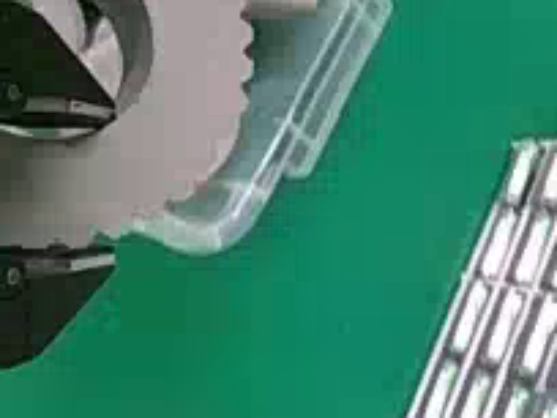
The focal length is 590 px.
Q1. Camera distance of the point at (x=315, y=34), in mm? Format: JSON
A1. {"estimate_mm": 374}

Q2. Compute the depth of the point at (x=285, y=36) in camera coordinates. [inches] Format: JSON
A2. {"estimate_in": 16.1}

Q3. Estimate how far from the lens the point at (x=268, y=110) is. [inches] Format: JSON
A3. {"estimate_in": 14.6}

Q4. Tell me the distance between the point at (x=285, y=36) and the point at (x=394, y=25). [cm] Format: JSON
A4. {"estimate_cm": 18.6}

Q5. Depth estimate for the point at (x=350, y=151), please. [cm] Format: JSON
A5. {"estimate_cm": 53.6}

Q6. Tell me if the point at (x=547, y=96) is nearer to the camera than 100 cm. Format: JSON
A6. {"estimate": true}

